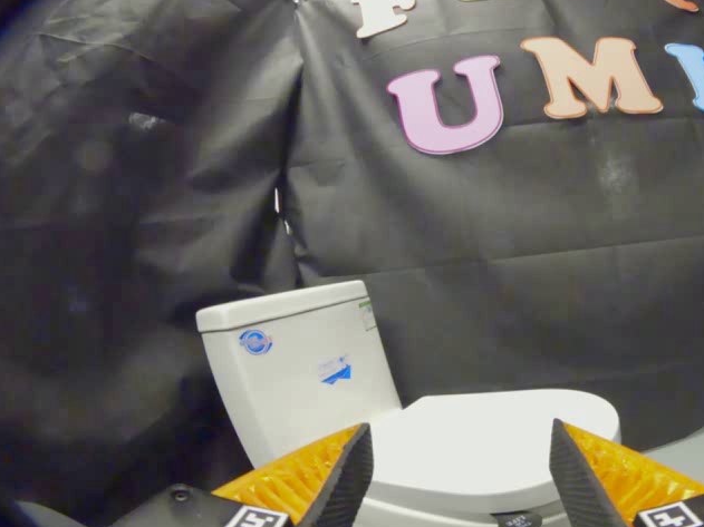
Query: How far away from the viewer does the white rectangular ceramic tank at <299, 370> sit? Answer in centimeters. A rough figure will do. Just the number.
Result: 55
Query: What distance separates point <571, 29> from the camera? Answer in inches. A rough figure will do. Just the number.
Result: 26
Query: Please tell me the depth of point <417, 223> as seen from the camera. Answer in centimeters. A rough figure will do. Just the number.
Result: 87
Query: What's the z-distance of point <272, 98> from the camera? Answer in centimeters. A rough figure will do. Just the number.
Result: 94
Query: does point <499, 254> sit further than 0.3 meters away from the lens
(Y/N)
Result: Y
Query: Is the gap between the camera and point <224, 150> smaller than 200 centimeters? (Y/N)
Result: Y
